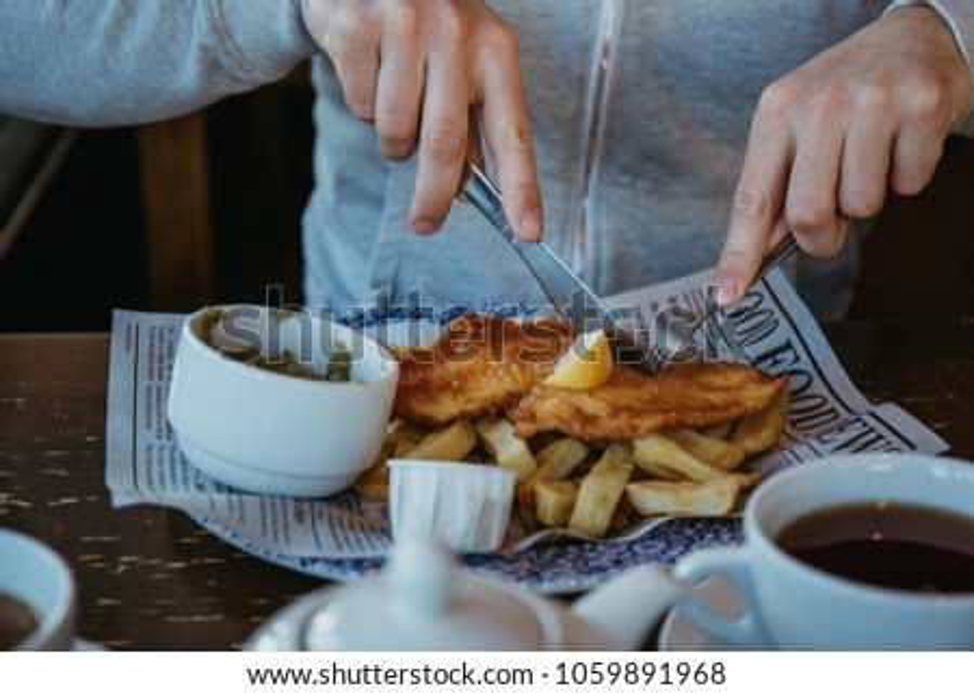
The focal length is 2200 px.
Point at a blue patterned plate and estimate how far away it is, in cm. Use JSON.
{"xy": [527, 561], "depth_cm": 110.2}
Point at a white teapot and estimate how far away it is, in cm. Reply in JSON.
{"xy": [462, 611], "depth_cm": 84.0}
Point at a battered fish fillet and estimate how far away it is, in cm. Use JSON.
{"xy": [648, 401], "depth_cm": 120.3}
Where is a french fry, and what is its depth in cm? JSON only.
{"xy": [685, 496], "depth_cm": 113.8}
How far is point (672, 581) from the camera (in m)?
0.90
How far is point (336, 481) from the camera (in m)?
1.15
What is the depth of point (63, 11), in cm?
144.9
